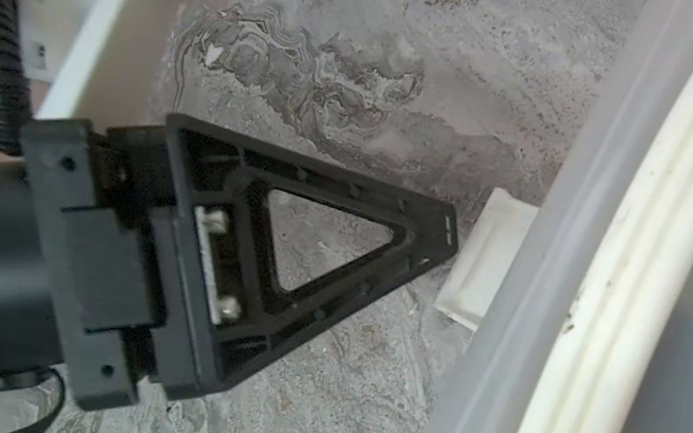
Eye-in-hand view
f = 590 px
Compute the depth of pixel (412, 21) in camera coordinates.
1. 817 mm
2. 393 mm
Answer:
2.
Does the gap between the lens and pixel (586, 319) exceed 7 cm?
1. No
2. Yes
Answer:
2.
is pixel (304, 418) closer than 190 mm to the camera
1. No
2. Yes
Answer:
1.
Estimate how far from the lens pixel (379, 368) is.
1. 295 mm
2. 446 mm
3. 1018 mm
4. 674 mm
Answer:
1.
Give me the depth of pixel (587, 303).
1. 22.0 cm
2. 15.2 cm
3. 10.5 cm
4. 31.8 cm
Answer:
3.
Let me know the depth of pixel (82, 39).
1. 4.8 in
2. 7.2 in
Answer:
2.
